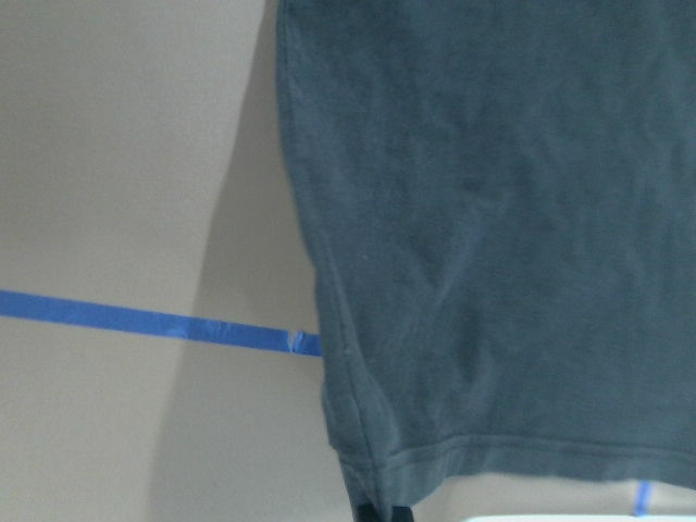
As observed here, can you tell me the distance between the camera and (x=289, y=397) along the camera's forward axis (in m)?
0.232

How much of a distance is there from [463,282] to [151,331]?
5.62 inches

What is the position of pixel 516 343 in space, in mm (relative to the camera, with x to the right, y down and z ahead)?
(85, 40, 257)

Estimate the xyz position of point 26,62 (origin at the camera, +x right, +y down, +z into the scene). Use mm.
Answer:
(-117, -73, 183)

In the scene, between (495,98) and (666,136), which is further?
(666,136)

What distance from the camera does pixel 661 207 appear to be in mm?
274

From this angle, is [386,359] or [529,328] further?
[529,328]

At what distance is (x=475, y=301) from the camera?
248 millimetres

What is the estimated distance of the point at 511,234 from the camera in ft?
0.819

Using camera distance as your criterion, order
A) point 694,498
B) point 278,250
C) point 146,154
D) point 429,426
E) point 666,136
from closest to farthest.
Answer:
point 146,154 < point 278,250 < point 429,426 < point 666,136 < point 694,498

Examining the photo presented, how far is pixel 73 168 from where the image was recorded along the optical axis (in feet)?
0.630

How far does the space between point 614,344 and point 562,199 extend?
89mm

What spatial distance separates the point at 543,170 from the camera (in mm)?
250

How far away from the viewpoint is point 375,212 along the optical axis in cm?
22.6

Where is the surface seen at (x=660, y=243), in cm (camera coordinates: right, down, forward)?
(17.2, -1.2, 27.8)

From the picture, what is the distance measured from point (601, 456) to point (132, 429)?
250mm

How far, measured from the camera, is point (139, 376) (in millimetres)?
210

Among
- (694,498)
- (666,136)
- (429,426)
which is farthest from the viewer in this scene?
(694,498)

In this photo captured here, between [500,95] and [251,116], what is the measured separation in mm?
117

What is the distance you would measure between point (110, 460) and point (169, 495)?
30 millimetres

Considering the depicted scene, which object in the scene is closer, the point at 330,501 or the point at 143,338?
the point at 143,338

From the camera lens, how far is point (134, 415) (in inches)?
8.34

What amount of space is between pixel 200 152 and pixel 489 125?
132 millimetres
